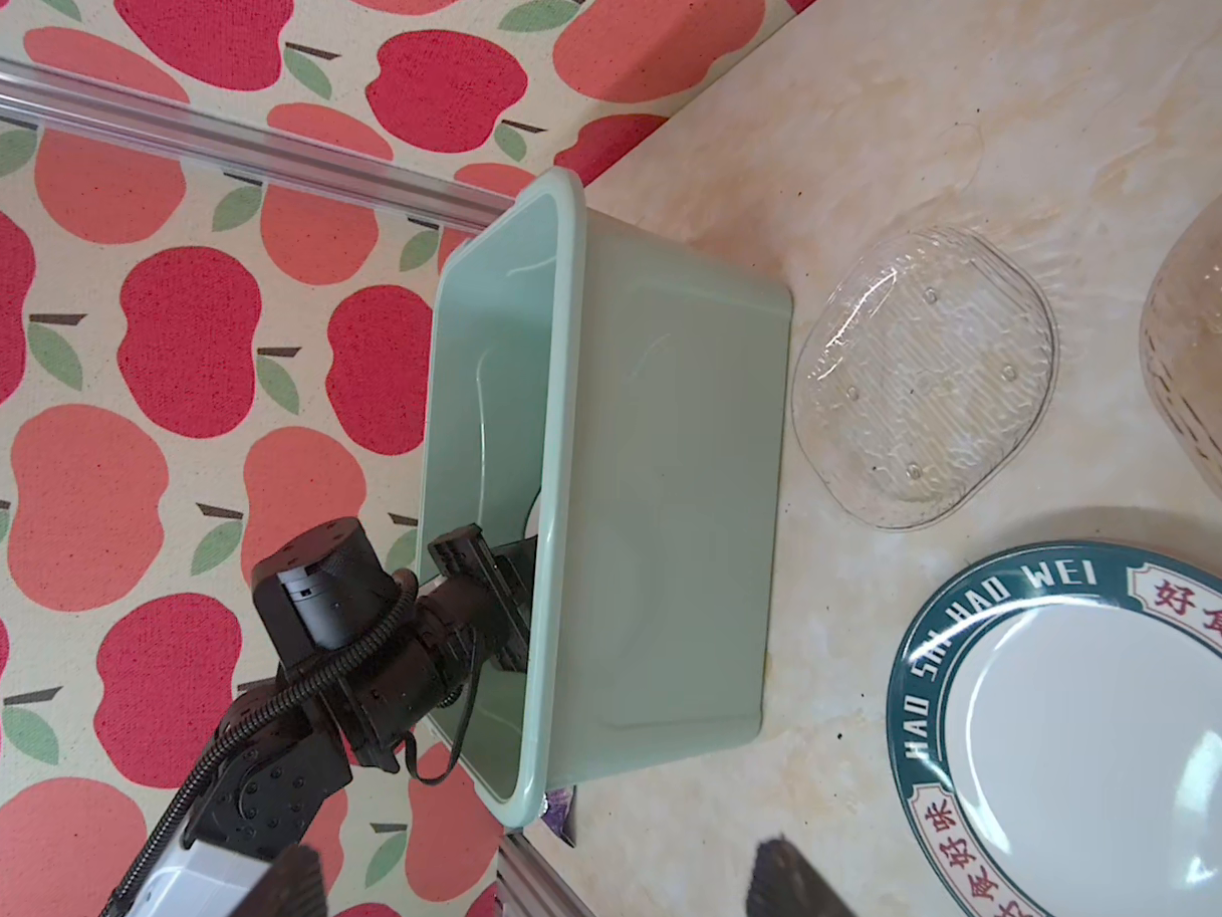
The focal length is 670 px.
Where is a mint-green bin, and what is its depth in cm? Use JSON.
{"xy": [614, 349], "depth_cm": 38.6}
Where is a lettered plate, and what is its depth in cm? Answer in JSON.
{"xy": [1156, 795], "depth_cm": 27.4}
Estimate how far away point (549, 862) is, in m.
0.735
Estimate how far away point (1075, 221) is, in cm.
31.4
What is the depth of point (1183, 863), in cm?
26.5
